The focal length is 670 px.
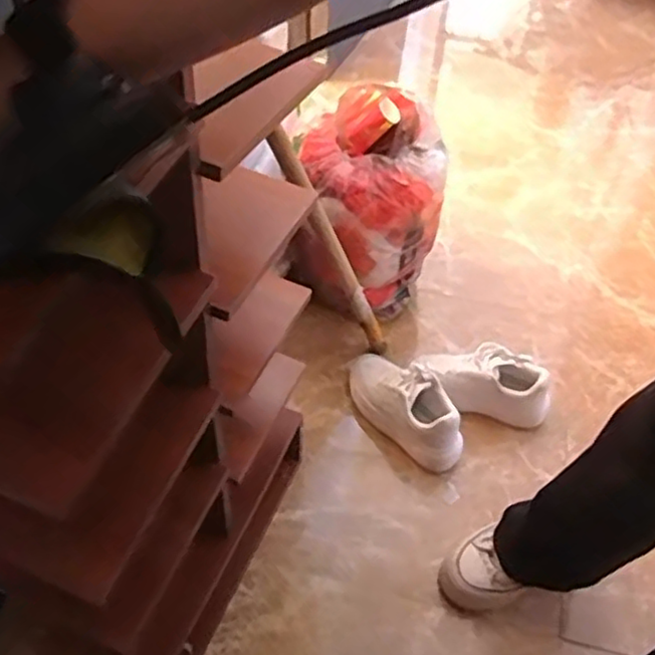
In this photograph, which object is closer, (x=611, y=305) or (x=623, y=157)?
(x=611, y=305)

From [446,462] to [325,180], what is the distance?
0.479 m

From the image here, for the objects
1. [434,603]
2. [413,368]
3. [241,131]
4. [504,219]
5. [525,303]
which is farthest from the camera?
[504,219]

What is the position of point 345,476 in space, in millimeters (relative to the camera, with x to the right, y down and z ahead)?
(28, 234, 1046)

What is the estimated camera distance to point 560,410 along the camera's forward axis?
1127 millimetres

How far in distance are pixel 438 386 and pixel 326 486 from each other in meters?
0.234

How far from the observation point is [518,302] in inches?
50.83

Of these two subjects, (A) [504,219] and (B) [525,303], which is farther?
(A) [504,219]

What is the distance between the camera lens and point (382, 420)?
41.75 inches

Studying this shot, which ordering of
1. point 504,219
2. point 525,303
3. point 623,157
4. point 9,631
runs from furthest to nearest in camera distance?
point 623,157 > point 504,219 > point 525,303 > point 9,631

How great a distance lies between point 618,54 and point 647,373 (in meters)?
1.505

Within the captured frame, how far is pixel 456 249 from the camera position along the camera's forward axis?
1.428 m

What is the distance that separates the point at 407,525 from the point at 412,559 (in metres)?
0.046

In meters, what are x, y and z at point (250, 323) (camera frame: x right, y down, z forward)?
(-0.078, -0.003, 0.683)

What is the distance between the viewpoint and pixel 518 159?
69.26 inches

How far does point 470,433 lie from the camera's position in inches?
43.06

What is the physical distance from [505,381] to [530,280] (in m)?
0.385

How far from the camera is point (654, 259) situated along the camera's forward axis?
140.7 centimetres

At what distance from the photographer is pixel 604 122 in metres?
1.942

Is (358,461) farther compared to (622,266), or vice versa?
(622,266)

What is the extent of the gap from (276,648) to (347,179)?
68.1 cm

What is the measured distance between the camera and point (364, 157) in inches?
41.37

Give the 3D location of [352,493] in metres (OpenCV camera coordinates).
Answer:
(0.038, 0.255, 1.019)
